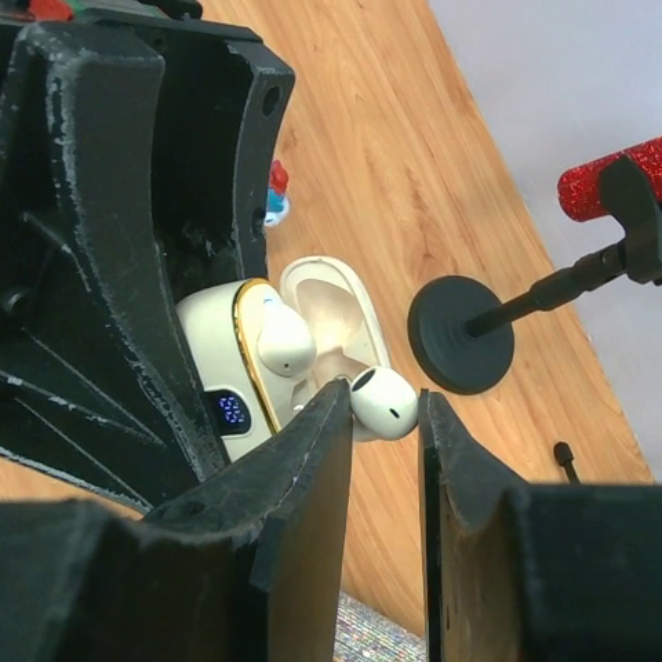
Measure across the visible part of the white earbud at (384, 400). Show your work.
Actual span ≈ 1.7 cm
Edge pixels: (384, 367), (384, 439)
Span in pixels = 439 - 367 = 72 px
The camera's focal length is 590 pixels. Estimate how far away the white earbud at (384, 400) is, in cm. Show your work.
Distance from the camera = focal length * actual span / span in pixels = 590 * 1.7 / 72 = 13.9 cm
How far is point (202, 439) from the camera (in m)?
0.14
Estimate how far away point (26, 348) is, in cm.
13.4
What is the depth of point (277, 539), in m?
0.06
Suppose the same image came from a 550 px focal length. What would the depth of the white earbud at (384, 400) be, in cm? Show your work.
Distance from the camera = focal length * actual span / span in pixels = 550 * 1.7 / 72 = 13.0 cm
